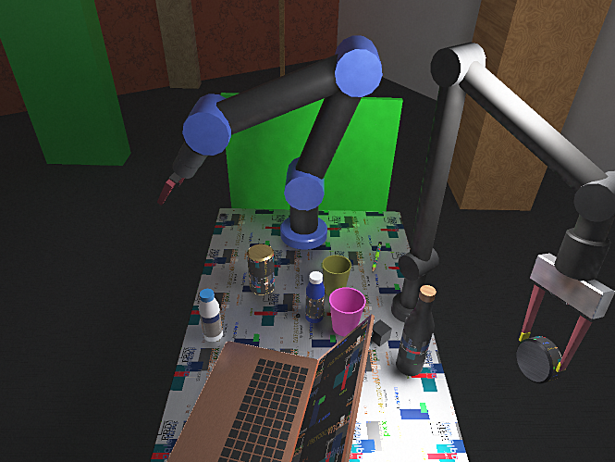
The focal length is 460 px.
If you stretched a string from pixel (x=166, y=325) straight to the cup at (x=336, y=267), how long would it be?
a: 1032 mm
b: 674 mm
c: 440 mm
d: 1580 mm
a: 1032 mm
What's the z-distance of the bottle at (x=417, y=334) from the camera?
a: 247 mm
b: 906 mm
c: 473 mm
b: 906 mm
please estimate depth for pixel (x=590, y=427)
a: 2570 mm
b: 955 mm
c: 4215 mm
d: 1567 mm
d: 1567 mm
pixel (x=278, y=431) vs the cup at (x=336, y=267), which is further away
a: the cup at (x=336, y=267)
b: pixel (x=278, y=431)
a: the cup at (x=336, y=267)
